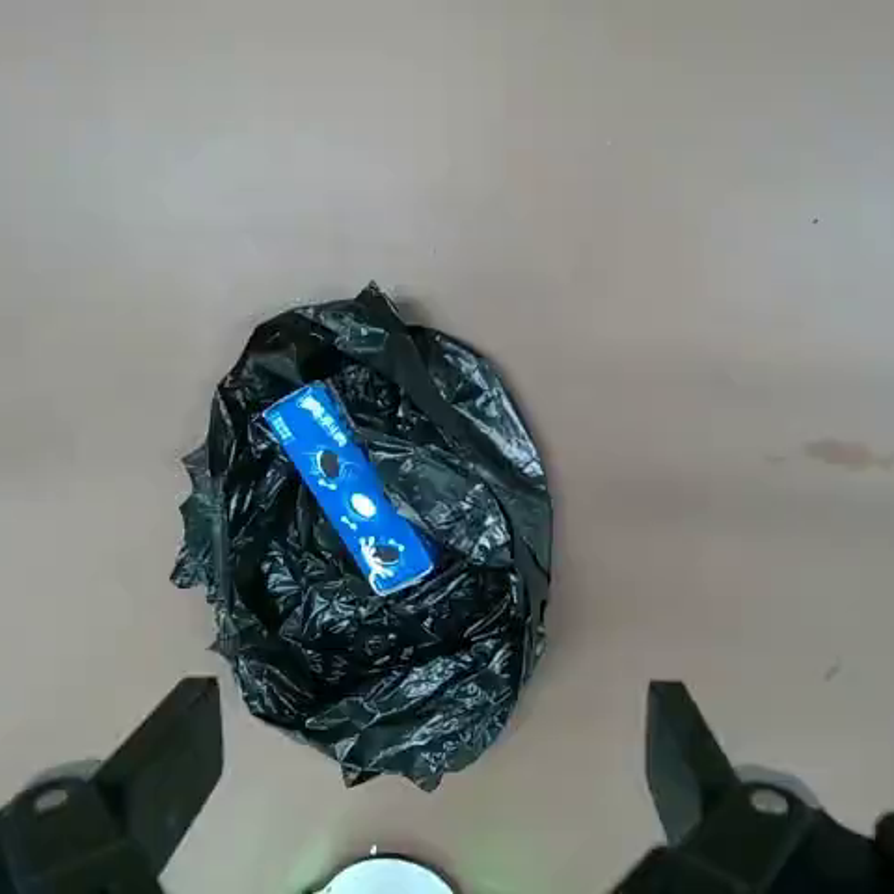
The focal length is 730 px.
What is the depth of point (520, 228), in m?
0.574
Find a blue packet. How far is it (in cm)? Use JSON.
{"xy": [349, 487], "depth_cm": 56.4}
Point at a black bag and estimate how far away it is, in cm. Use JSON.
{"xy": [341, 652], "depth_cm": 65.4}
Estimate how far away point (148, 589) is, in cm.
66.6
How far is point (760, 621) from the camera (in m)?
0.647
